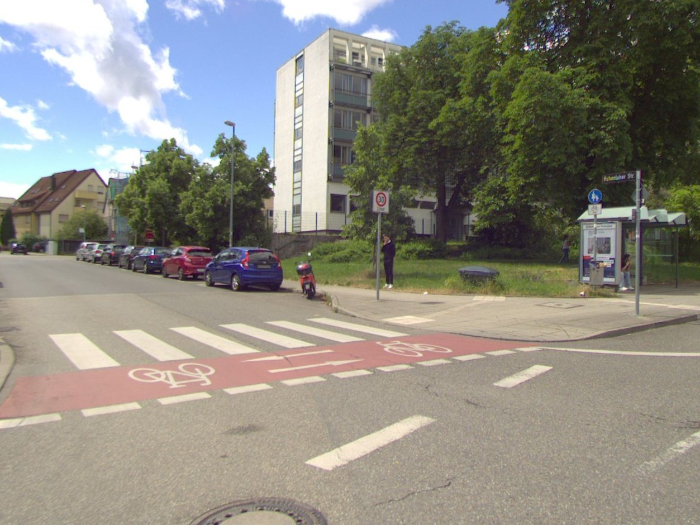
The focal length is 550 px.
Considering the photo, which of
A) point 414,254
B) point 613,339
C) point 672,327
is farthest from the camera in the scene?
point 414,254

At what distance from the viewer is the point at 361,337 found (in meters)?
9.65

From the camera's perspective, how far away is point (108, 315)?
1187 cm

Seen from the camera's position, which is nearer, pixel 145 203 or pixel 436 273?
pixel 436 273

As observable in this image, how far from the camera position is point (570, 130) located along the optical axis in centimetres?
2067

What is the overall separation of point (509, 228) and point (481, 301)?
25802 millimetres

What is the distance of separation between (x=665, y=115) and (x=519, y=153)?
6.74m

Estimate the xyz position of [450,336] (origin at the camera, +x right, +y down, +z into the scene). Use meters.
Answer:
(1.75, 1.24, 9.69)

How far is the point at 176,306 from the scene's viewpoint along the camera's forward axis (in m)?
13.7

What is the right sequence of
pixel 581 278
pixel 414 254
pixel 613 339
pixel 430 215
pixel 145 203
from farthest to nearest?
pixel 430 215 → pixel 145 203 → pixel 414 254 → pixel 581 278 → pixel 613 339

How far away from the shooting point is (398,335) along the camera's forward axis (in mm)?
9757

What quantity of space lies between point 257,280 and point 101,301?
5.67 metres

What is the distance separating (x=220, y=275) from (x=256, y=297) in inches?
189

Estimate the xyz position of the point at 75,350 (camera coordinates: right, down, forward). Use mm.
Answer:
(-3958, 1217, 8096)

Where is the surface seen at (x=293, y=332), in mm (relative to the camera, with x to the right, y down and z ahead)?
(-1033, 1220, 10170)

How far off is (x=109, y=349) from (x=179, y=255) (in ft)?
56.1

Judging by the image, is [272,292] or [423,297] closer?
[423,297]

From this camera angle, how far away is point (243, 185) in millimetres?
38732

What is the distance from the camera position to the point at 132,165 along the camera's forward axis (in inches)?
1975

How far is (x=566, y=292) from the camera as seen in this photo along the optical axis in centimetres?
1610

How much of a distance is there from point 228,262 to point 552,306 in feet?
37.1

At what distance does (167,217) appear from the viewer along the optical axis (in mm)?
45835
